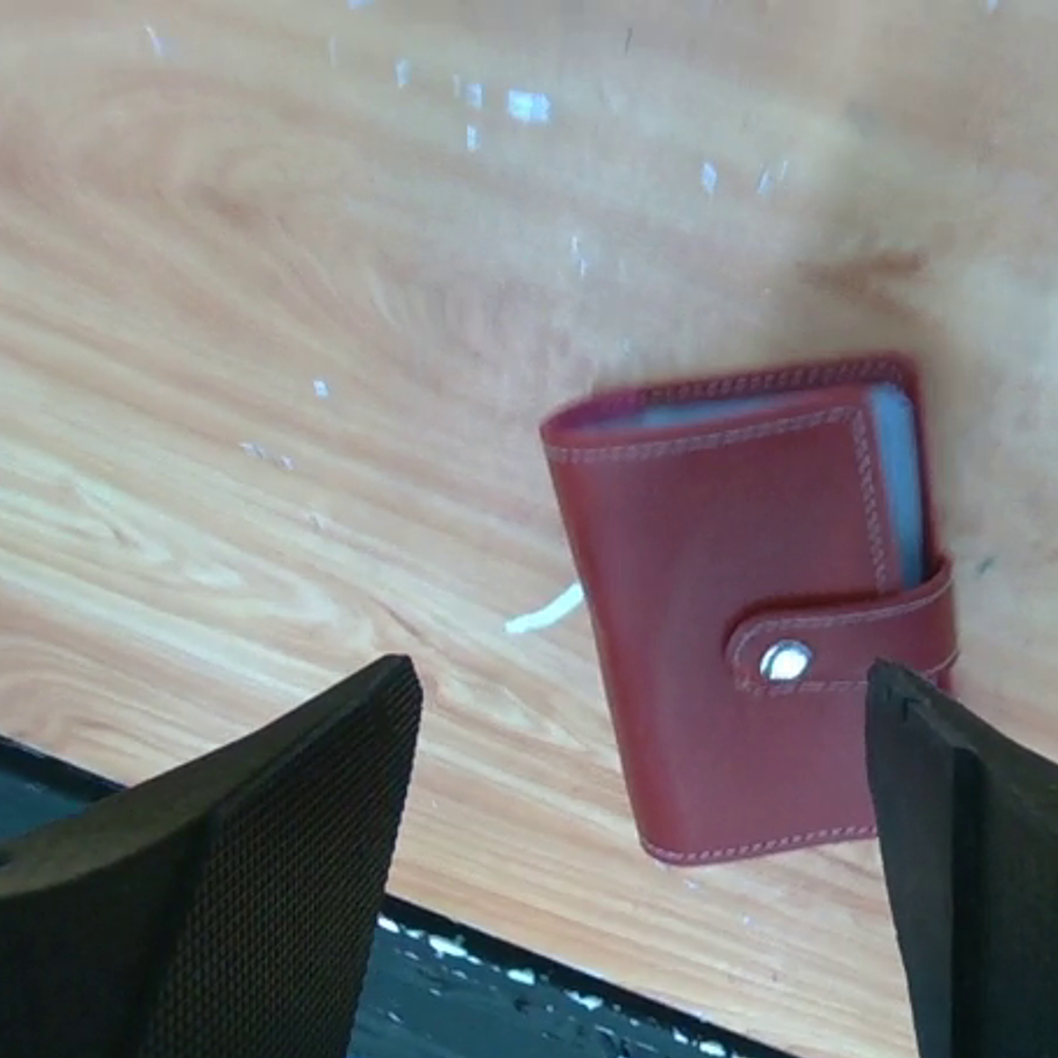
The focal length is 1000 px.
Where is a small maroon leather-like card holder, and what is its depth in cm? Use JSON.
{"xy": [742, 482], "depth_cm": 18.7}
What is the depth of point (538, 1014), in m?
0.290
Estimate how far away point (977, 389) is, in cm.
19.9
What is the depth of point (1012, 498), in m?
0.206
